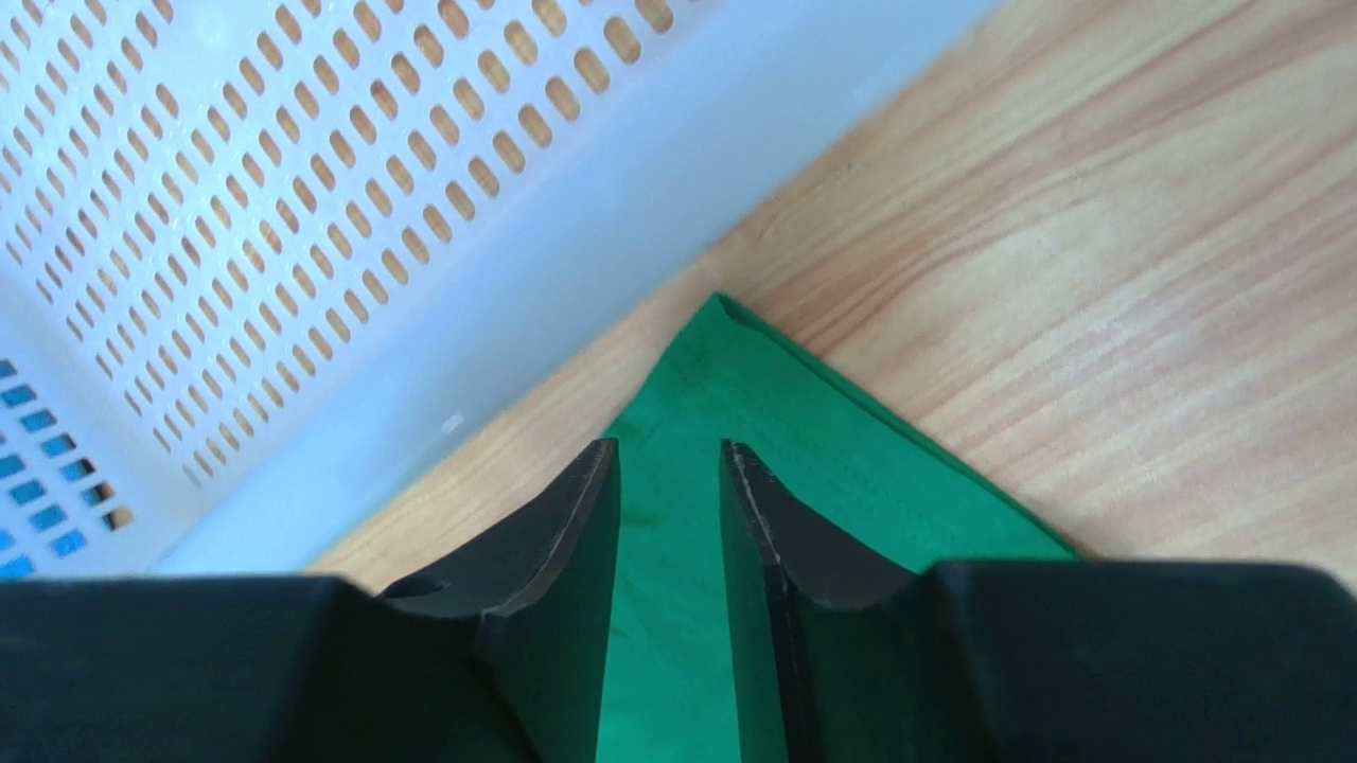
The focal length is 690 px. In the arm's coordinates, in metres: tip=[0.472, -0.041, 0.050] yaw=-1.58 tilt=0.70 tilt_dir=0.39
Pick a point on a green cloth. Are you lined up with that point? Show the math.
Green cloth: at (742, 388)
Going straight down, the gripper lands at: (704, 419)
Offset right in the picture ≈ 0.011 m
Offset up in the picture ≈ 0.009 m
Picture right, in the arm's axes = (cos(yaw), sin(yaw)) = (cos(-1.58), sin(-1.58)) = (-0.009, -1.000)
Picture up, in the arm's axes = (-sin(yaw), cos(yaw)) = (1.000, -0.009)
Move = offset right × picture right + offset up × picture up = 0.011 × (-0.009, -1.000) + 0.009 × (1.000, -0.009) = (0.009, -0.011) m
Target = tip + move = (0.472, -0.041) + (0.009, -0.011) = (0.481, -0.052) m
Distance to move = √(0.009² + (-0.011)²) = 0.014 m
Lined up (within 0.02 m)? 0.014 < 0.02, so yes
